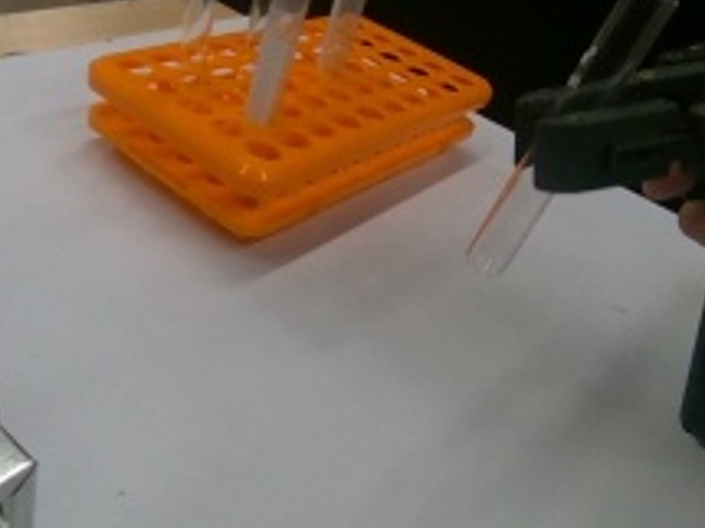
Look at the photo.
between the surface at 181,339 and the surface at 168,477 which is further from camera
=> the surface at 181,339
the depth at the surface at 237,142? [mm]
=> 322 mm
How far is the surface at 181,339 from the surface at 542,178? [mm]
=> 149 mm
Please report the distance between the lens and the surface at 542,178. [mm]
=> 223 mm
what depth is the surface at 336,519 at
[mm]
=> 238 mm
